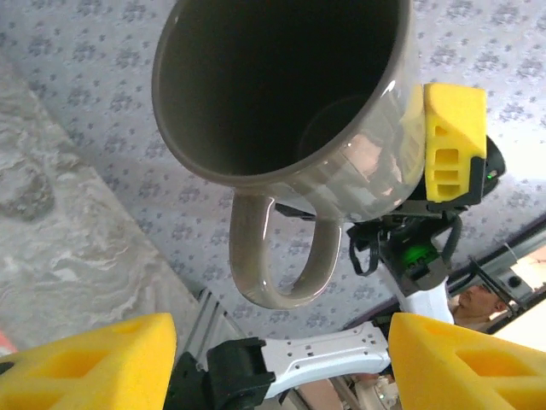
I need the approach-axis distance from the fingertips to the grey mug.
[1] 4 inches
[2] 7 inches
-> [1] 4 inches
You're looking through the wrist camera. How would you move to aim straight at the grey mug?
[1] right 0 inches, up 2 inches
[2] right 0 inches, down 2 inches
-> [1] right 0 inches, up 2 inches
